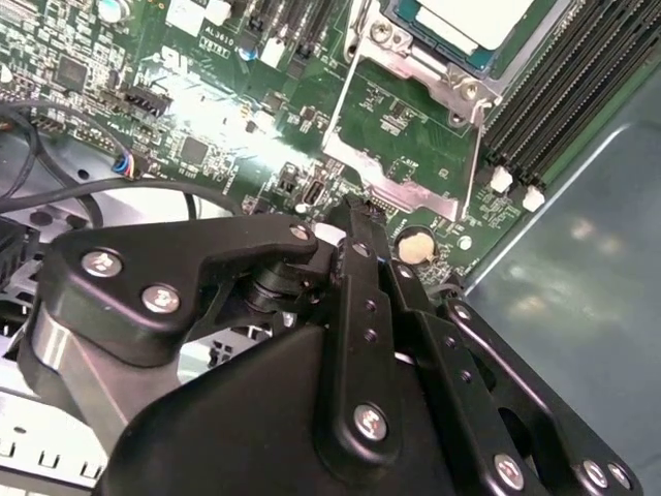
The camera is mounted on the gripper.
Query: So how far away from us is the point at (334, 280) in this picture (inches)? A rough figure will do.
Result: 4in
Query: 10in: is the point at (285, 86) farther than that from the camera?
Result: no
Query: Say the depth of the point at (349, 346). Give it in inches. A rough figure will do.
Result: 3in
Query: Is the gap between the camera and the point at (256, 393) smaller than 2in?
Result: no
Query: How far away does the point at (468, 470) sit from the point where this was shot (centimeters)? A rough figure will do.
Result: 7cm
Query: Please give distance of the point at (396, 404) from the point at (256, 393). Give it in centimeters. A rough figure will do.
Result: 2cm
